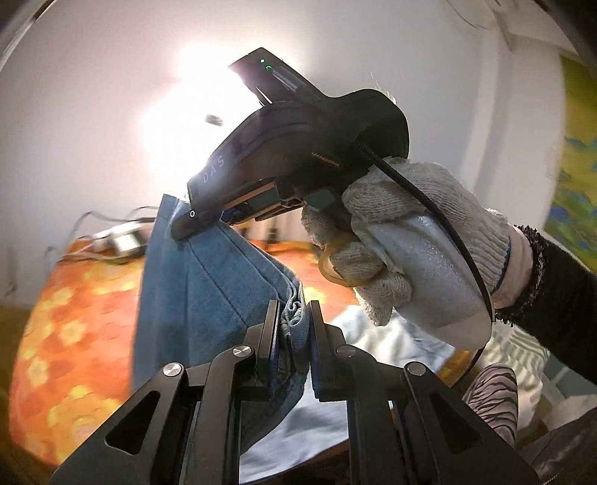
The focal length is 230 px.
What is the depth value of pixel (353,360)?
about 7 centimetres
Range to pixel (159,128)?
about 48 centimetres
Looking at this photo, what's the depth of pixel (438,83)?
about 58 centimetres
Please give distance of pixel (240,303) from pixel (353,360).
about 8 centimetres
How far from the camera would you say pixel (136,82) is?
about 38 centimetres
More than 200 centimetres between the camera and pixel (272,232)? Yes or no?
no
